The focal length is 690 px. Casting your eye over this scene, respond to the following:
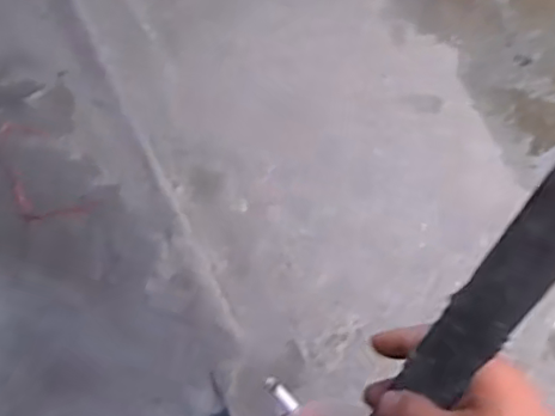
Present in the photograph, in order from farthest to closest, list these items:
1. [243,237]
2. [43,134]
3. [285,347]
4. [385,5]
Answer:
[385,5], [43,134], [243,237], [285,347]

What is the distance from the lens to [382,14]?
6.751 feet

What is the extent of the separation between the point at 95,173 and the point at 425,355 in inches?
60.77

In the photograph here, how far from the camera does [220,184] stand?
172.0 cm

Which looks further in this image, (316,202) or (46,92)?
(46,92)

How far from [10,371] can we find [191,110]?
77.2 centimetres

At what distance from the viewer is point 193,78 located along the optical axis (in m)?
1.891

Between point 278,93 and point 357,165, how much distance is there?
0.937 ft

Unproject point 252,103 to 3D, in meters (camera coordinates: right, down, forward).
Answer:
(-0.063, -0.271, 1.810)

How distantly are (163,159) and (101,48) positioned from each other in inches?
17.78

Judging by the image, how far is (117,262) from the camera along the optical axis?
165.8 centimetres

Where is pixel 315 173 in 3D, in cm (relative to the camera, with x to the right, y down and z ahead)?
(9.4, -8.5, 173.0)

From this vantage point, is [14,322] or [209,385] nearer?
[209,385]

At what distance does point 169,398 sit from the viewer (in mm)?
1526

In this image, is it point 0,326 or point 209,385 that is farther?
point 0,326

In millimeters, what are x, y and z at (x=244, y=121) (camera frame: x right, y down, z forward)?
(-84, -222, 1791)

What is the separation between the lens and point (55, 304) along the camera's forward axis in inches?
65.39

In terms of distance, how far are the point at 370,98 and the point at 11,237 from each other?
979 mm

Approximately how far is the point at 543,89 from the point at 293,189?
0.790m

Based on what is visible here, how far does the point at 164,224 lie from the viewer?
1664mm

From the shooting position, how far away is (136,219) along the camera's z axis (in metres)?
1.680

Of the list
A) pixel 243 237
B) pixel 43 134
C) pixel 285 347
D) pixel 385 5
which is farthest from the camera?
pixel 385 5

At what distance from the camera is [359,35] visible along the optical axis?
1.994 metres
